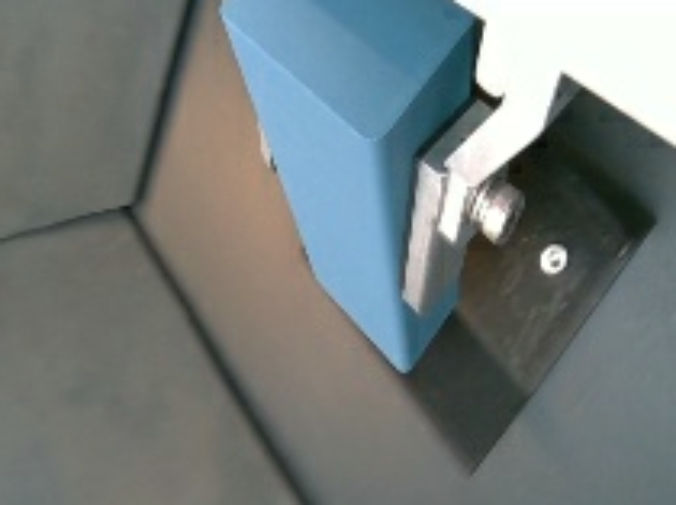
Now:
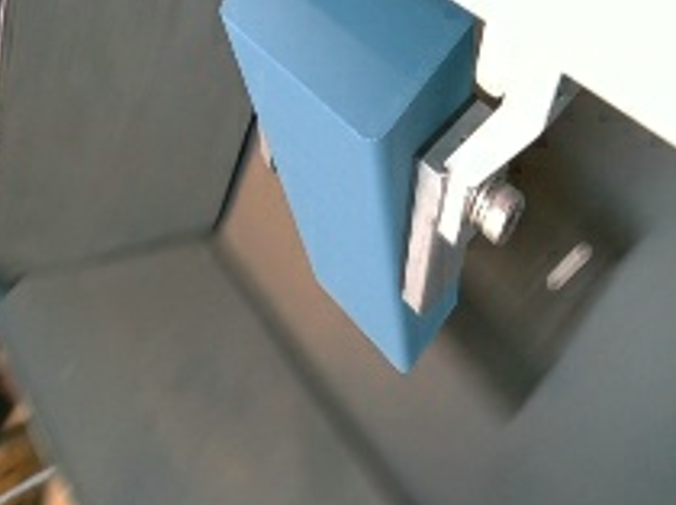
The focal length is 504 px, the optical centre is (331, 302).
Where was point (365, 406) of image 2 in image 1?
[300, 432]
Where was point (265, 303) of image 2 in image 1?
[189, 297]
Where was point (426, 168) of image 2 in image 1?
moved
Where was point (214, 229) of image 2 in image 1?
[134, 206]
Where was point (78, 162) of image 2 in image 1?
out of view
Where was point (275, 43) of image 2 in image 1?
moved
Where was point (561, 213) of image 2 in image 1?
[546, 183]
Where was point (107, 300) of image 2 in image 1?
[4, 289]
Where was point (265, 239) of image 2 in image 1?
[188, 218]
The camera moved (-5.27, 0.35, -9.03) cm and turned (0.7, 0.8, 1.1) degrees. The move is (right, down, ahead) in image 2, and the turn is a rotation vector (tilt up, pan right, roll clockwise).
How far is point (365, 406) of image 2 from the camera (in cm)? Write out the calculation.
Same point in image 1: (300, 432)
Lens distortion: small, but non-square pixels can throw off triangulation
Estimated depth ~ 42.3 cm
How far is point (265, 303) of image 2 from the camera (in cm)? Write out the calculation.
Same point in image 1: (189, 297)
Lens distortion: small
With the camera's turn undone = (189, 297) rotated by (-0.7, -0.8, -1.1) degrees = (181, 306)
Disparity in x = 181 - 265 = -84 px
Pixels from centre = 181 - 331 = -150 px
Depth = (focal length * move right - pixels from centre * move ahead) / disparity = (504 * (-5.27) - (-150) * (-9.03)) / (-84) = (-2656.08 - 1354.5) / (-84) = -4010.58 / (-84) = 47.7 cm
